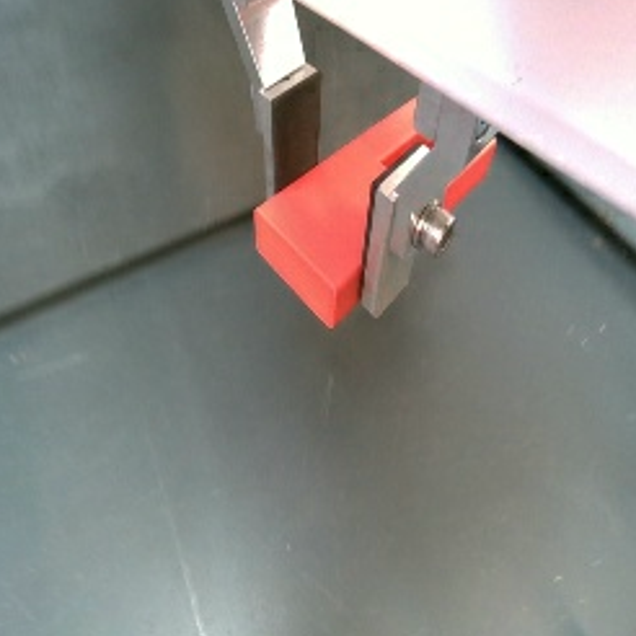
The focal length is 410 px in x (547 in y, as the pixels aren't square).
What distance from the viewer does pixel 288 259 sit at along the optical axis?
13.9 centimetres

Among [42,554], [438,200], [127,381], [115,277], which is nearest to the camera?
[438,200]

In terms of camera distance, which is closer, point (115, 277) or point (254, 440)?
point (254, 440)

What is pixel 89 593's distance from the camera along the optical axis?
0.136 metres

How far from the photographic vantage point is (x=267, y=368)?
0.183 meters

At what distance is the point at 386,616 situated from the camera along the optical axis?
13.8 cm

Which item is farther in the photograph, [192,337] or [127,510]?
[192,337]

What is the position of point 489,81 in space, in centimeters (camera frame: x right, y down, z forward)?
(3.0, -3.1, 7.1)

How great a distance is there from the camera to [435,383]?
0.600ft

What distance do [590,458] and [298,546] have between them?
0.406ft

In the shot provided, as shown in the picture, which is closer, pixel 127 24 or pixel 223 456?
pixel 223 456

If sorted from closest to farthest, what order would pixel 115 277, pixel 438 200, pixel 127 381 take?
1. pixel 438 200
2. pixel 127 381
3. pixel 115 277

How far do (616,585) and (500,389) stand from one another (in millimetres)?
66

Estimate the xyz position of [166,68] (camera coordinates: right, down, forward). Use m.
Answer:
(-0.075, -0.093, 0.198)

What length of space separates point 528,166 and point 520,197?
0.088 ft

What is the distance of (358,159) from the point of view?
0.539ft

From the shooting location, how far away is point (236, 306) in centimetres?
19.9

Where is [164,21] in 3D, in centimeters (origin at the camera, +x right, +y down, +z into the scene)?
(-7.5, -10.9, 19.5)

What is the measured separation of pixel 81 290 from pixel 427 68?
0.604 ft

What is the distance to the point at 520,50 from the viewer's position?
0.065 metres

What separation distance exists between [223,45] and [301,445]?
0.156 m

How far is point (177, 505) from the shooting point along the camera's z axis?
0.152 m
